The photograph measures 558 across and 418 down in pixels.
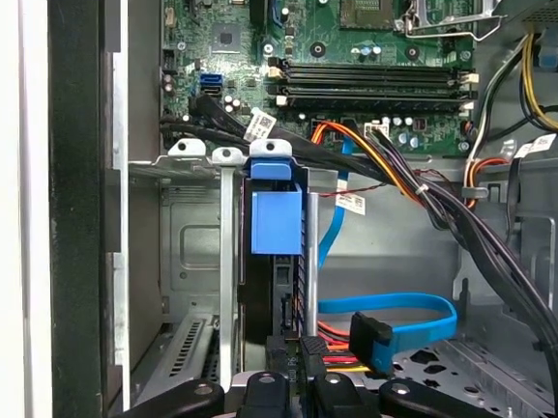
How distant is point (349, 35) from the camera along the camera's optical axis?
0.301 meters

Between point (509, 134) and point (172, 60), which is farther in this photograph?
point (509, 134)

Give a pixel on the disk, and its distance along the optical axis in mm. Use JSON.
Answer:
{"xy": [276, 223], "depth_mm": 161}

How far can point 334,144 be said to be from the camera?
28.9 centimetres

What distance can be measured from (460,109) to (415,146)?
0.144 ft

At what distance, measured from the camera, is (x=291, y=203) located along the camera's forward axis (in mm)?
162

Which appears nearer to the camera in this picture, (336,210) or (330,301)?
(330,301)

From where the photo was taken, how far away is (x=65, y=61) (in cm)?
13.6

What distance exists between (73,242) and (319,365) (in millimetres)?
99

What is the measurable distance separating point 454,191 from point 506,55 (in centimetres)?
12.2

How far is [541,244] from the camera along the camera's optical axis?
0.239 m

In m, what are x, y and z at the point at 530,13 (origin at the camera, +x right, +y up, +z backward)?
(0.176, 0.137, -0.269)

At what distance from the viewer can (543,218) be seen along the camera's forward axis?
9.37 inches

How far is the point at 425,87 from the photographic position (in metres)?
0.301

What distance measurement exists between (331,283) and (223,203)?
191mm

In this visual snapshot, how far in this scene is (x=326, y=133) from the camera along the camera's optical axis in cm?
28.1

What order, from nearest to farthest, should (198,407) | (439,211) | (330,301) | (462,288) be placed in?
(198,407), (330,301), (439,211), (462,288)

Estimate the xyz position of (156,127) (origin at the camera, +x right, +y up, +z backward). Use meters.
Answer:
(-0.090, 0.059, -0.277)
